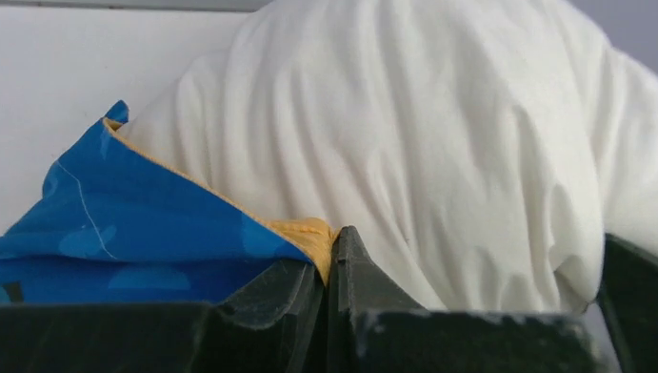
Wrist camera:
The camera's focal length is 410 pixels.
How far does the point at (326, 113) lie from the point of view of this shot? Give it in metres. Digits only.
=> 0.153
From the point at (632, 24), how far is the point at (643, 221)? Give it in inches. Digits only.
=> 20.2
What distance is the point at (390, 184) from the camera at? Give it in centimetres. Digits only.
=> 15.1
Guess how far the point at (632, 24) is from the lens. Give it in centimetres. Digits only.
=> 52.2
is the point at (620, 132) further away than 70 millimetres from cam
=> Yes.
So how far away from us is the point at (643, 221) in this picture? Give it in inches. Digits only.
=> 6.2
